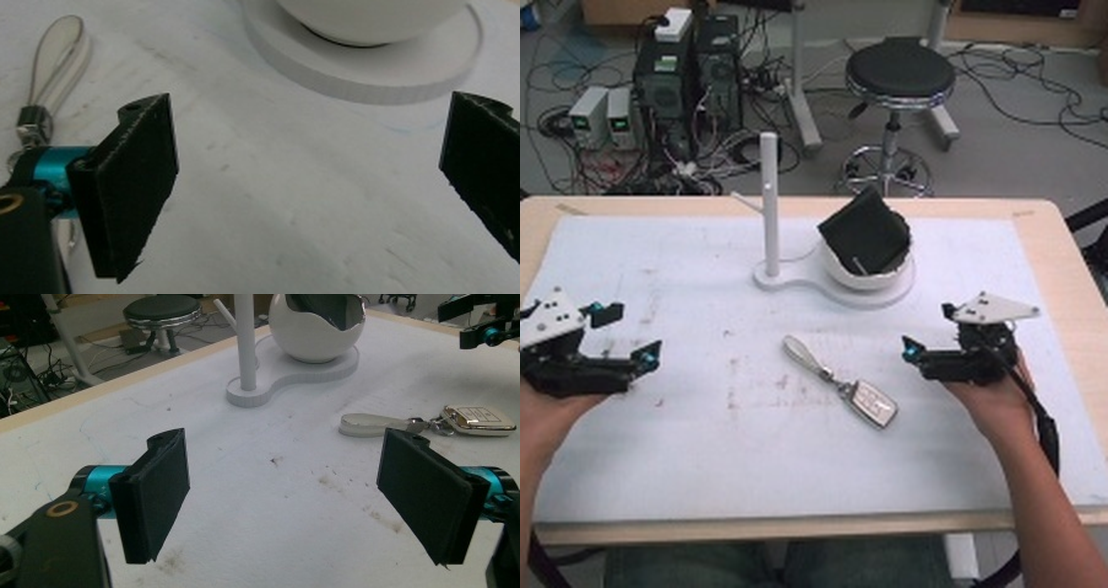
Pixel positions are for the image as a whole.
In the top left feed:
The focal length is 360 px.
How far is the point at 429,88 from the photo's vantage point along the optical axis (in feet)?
0.673

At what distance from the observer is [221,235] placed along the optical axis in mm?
157

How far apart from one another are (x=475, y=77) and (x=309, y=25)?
0.383 feet

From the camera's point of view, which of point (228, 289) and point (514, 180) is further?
point (228, 289)

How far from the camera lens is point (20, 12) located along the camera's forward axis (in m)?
0.250

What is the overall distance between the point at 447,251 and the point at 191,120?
0.139 metres

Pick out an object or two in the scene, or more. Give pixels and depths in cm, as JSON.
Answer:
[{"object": "strap", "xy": [57, 66], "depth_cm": 19.7}]

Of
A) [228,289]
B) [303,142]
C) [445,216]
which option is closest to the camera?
[228,289]

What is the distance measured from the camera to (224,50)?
9.13 inches

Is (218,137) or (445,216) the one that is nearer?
(445,216)

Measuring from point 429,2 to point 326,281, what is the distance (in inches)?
5.54

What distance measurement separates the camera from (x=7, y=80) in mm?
209

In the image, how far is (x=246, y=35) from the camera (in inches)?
9.55

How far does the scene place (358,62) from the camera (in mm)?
210

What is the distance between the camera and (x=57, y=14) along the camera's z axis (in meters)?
0.250

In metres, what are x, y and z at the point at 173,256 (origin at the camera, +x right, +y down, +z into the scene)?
(-0.035, 0.044, 0.151)

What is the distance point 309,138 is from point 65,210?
0.134 m

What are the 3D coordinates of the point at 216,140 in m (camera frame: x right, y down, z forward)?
(-0.022, -0.004, 0.187)
